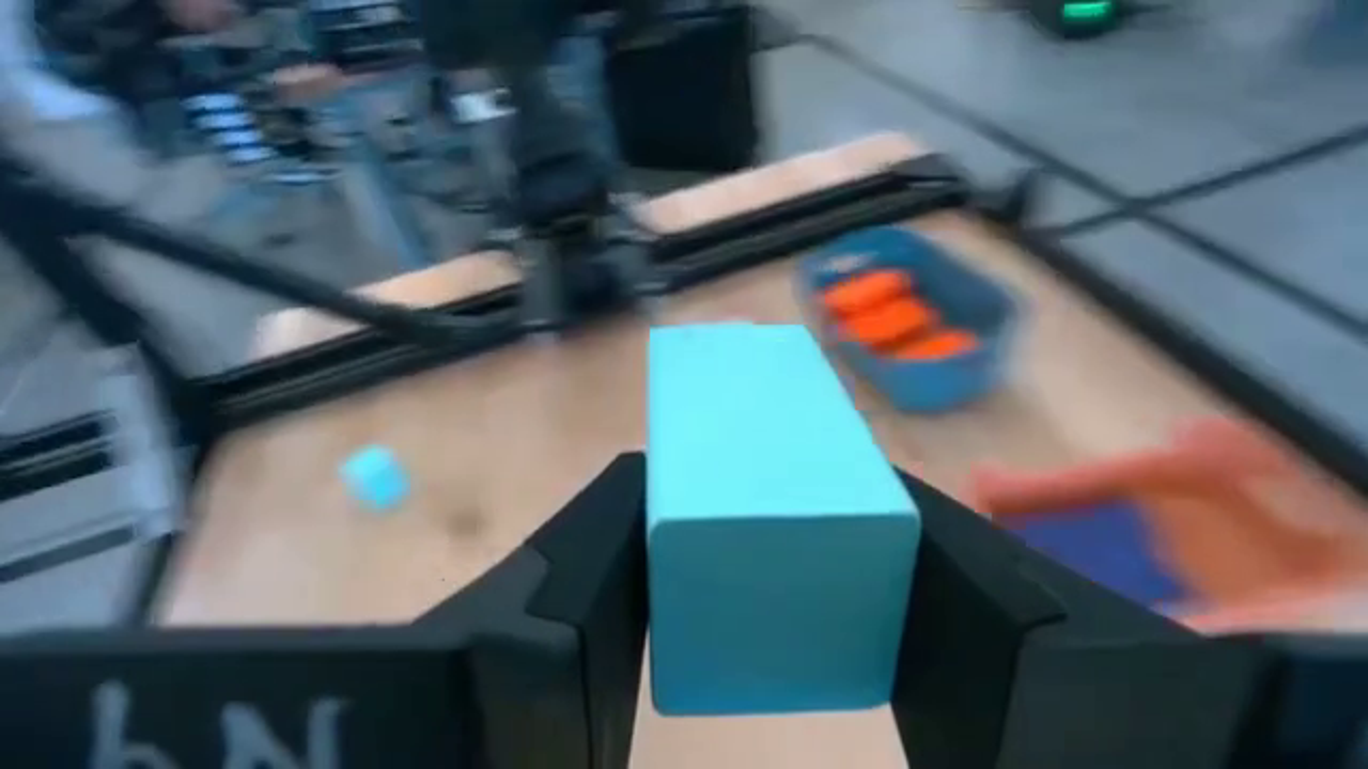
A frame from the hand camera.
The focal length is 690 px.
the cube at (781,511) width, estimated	3.1 centimeters
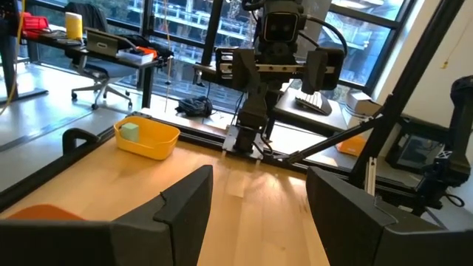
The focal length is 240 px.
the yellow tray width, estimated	15.7 centimeters
